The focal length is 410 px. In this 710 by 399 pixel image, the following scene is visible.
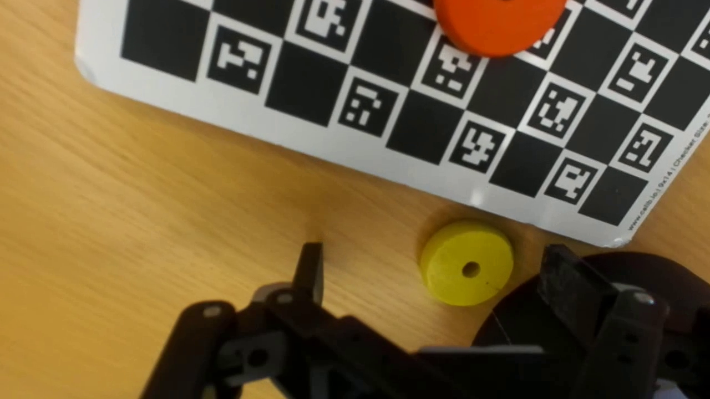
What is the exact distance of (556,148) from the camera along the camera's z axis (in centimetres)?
14.0

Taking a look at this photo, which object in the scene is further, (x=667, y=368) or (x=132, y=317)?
(x=132, y=317)

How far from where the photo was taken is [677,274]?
16.0 centimetres

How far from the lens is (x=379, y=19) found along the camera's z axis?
11.5 cm

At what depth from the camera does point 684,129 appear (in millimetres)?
143

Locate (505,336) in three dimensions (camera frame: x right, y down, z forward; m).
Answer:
(0.061, 0.056, 0.168)

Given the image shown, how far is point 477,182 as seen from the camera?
0.463ft

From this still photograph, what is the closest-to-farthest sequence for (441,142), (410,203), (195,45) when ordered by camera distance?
(195,45), (441,142), (410,203)

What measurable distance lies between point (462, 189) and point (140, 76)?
0.106 meters

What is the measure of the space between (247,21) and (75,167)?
0.278 feet

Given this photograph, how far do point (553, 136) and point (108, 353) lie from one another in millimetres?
201

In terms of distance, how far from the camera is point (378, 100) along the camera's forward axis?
12.4cm

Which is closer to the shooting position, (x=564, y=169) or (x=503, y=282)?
(x=564, y=169)

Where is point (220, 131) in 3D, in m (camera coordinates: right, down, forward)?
(-0.047, -0.024, 0.141)

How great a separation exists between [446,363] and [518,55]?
9.2 cm

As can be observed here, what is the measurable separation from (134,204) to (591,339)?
16.3 centimetres

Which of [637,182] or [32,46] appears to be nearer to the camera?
[32,46]

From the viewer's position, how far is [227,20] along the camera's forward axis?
110 millimetres

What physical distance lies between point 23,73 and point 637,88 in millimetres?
199

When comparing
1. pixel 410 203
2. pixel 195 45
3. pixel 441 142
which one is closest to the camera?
pixel 195 45

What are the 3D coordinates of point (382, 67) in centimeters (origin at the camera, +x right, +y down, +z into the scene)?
(0.8, -4.0, 12.1)

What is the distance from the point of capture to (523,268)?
0.567 feet

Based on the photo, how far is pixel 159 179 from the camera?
0.483 ft
